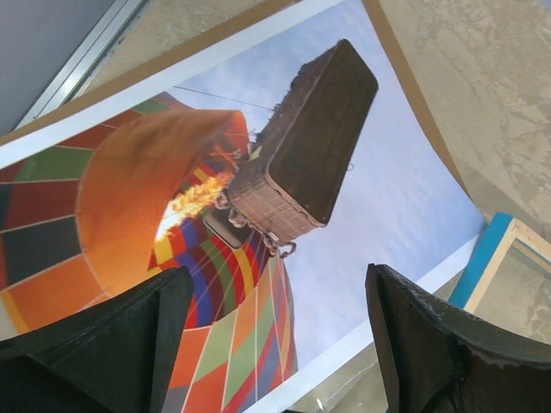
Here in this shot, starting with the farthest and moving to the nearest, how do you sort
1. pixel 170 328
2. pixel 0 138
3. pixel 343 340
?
1. pixel 343 340
2. pixel 0 138
3. pixel 170 328

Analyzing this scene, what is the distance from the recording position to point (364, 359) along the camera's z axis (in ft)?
1.301

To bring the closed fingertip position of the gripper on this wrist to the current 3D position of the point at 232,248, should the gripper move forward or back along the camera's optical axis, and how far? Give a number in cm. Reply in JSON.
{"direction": "forward", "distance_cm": 20.7}

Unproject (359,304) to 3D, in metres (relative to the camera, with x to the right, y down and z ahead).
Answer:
(0.089, 0.104, 0.387)

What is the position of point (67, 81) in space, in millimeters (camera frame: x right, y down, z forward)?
(-180, -109, 331)

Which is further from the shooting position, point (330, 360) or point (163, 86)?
point (330, 360)

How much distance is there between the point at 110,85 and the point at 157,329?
0.285 m

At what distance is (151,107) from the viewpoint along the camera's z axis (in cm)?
33.8

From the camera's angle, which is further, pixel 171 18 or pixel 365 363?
pixel 365 363

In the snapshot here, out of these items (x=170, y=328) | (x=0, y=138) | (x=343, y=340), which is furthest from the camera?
(x=343, y=340)

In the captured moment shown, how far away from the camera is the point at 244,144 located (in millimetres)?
350

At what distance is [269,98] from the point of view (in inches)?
13.84

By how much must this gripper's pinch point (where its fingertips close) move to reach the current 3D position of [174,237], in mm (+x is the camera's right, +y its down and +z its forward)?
(-93, 2, 195)

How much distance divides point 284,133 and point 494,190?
25.1 cm

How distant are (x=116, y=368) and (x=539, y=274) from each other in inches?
19.10

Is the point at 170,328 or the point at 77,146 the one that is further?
the point at 77,146

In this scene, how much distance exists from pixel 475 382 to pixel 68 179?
347 millimetres

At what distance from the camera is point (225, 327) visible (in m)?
0.363

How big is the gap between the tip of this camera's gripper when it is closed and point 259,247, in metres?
0.215

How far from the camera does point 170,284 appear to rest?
0.411 feet

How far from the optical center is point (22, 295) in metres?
0.334

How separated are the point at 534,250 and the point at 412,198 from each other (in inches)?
5.56

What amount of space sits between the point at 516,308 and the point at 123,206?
0.448m

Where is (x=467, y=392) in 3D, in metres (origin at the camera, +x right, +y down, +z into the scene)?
(0.036, 0.035, 0.066)

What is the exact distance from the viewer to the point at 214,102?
1.130 feet

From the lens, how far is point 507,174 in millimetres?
400

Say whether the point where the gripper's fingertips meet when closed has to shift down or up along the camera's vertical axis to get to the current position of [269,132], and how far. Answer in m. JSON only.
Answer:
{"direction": "up", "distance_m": 0.096}
